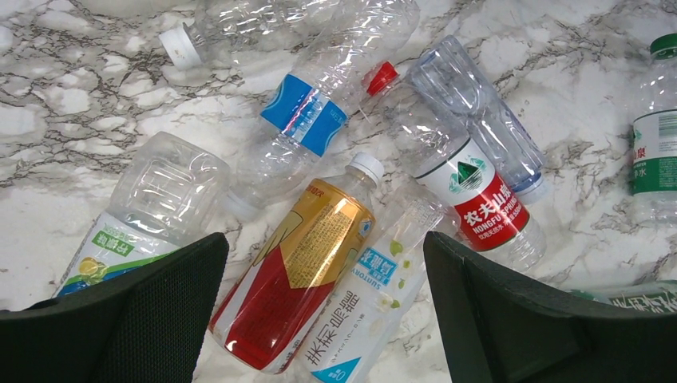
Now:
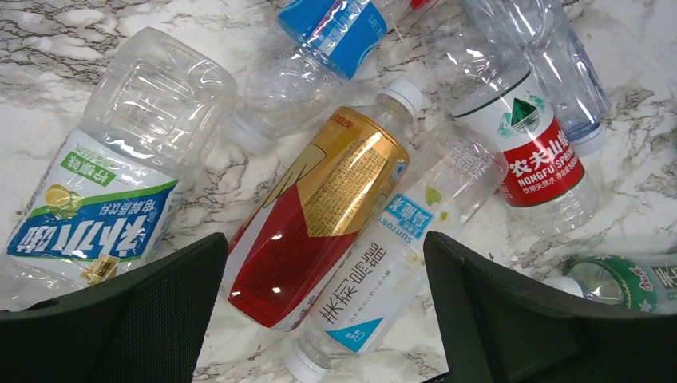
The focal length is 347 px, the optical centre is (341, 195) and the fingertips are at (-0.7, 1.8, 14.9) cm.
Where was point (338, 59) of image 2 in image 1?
[308, 144]
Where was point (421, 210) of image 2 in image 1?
[387, 260]
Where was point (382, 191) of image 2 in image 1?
[351, 246]
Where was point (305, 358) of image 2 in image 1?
out of view
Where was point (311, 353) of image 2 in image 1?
out of view
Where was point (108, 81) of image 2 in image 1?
[130, 176]
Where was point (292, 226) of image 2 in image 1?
[277, 280]
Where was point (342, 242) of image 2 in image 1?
[320, 292]
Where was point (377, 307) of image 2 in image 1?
[354, 348]
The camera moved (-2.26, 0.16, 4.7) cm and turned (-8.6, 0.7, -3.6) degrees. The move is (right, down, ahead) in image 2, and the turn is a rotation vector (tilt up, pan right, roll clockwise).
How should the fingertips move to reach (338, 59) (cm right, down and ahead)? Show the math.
In image 1: (308, 144)
Lens distortion: small
Corrected for the turn = (308, 144) rotated by (8.6, -0.7, 3.6) degrees = (308, 87)
Parallax in x = 308 - 338 = -30 px
Pixels from centre = 308 - 341 = -33 px
Depth = (focal length × move right - pixels from centre × move ahead) / parallax = (347 × (-2.26) - (-33) × 4.7) / (-30) = (-784.22 - (-155.1)) / (-30) = -629.12 / (-30) = 21.0 cm
Right of the camera = (x - centre x) × depth / focal length = (338 - 341) × 21.0 / 347 = -0.2 cm
Down from the camera = (y - centre y) × depth / focal length = (59 - 195) × 21.0 / 347 = -8.2 cm
Offset = (right, down, depth) - fingertips = (-0.2, -8.2, 21.0) - (-0.7, 1.8, 14.9) = (0.5, -10.0, 6.1) cm
If I closed now, would that point be between the fingertips? no
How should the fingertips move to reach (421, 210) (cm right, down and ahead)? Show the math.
In image 1: (387, 260)
Lens distortion: small
Corrected for the turn = (387, 260) rotated by (8.6, -0.7, 3.6) degrees = (379, 210)
Parallax in x = 379 - 421 = -42 px
Pixels from centre = 379 - 341 = 38 px
Depth = (focal length × move right - pixels from centre × move ahead) / parallax = (347 × (-2.26) - 38 × 4.7) / (-42) = (-784.22 - 178.6) / (-42) = -962.82 / (-42) = 22.9 cm
Right of the camera = (x - centre x) × depth / focal length = (421 - 341) × 22.9 / 347 = 5.3 cm
Down from the camera = (y - centre y) × depth / focal length = (210 - 195) × 22.9 / 347 = 1.0 cm
Offset = (right, down, depth) - fingertips = (5.3, 1.0, 22.9) - (-0.7, 1.8, 14.9) = (6.0, -0.8, 8.0) cm
If I closed now, would that point be between the fingertips? no
